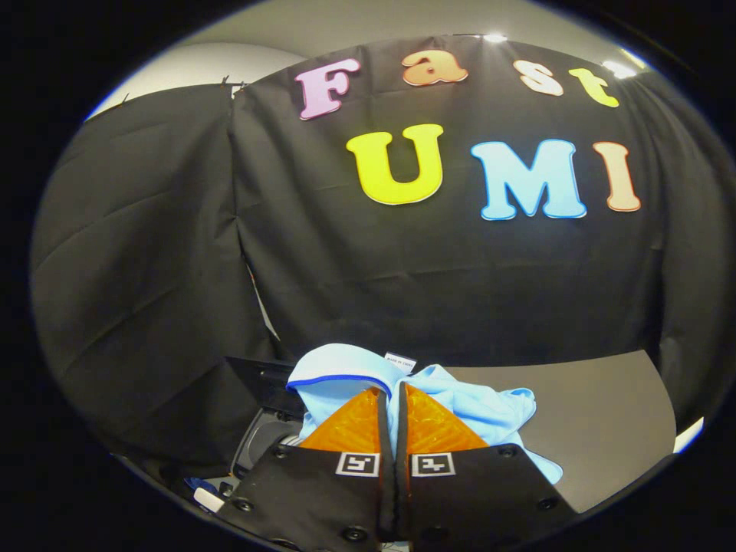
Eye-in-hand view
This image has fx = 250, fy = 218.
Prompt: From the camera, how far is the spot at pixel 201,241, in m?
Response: 0.754 m

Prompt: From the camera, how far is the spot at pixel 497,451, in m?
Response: 0.057 m

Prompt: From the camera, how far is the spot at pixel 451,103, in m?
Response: 0.626 m

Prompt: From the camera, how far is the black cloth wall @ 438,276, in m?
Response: 0.851 m

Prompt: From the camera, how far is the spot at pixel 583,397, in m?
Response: 0.274 m

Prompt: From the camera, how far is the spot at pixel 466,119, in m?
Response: 0.635 m

